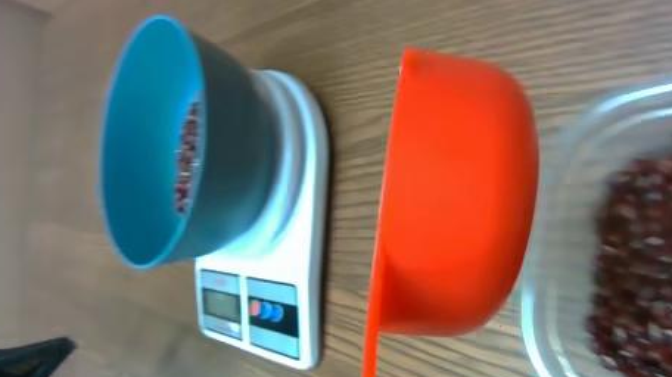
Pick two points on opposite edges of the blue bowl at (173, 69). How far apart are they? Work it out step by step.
True size: about 13.7 cm
Edge pixels: (187, 30), (187, 258)
Size in pixels = 258 - 30 = 228 px
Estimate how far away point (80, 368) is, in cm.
70.0
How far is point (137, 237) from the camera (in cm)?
36.2
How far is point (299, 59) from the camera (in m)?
0.375
